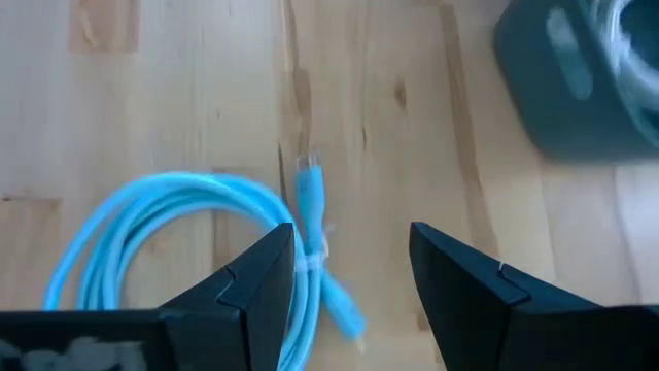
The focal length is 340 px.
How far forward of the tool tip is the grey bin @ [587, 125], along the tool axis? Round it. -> Around 9 centimetres forward.
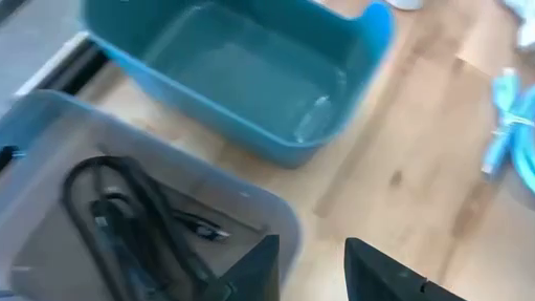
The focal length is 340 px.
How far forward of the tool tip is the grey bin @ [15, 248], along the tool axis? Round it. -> Around 14 centimetres forward.
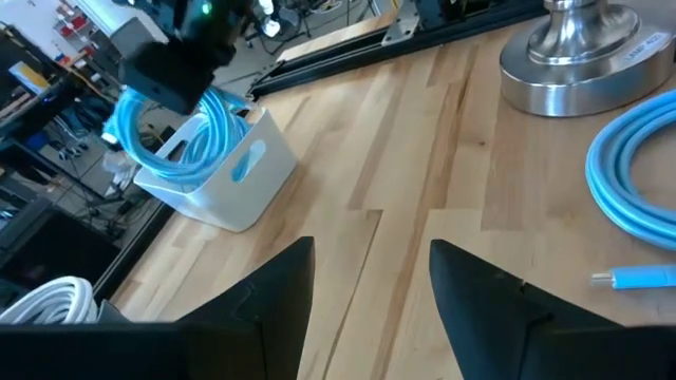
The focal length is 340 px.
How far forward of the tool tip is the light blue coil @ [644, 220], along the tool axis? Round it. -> Around 8 centimetres forward.
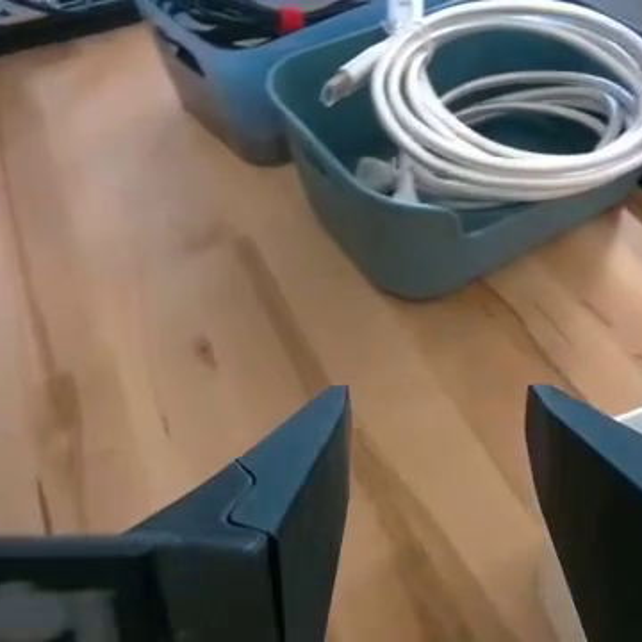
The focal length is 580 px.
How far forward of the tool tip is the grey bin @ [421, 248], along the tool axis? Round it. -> Around 16 centimetres forward.
